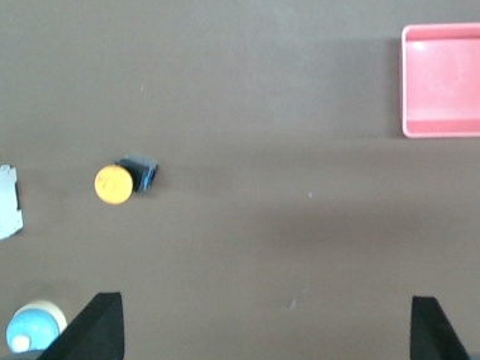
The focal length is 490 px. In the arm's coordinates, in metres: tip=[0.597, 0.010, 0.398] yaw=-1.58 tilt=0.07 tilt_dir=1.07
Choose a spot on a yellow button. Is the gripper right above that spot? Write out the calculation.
Yellow button: pixel (120, 183)
Spot straight below the gripper: (313, 152)
Gap right in the picture ≈ -0.192 m
Gap up in the picture ≈ -0.019 m
Picture right, in the arm's axes = (cos(yaw), sin(yaw)) = (cos(-1.58), sin(-1.58)) = (-0.009, -1.000)
Picture up, in the arm's axes = (-sin(yaw), cos(yaw)) = (1.000, -0.009)
Move = gap right × picture right + gap up × picture up = -0.192 × (-0.009, -1.000) + (-0.019) × (1.000, -0.009) = (-0.017, 0.192) m
Target = tip + move = (0.597, 0.010) + (-0.017, 0.192) = (0.580, 0.202) m
Length of the move = √((-0.017)² + 0.192²) = 0.193 m
Lined up (within 0.02 m)? 0.193 ≥ 0.02, so no
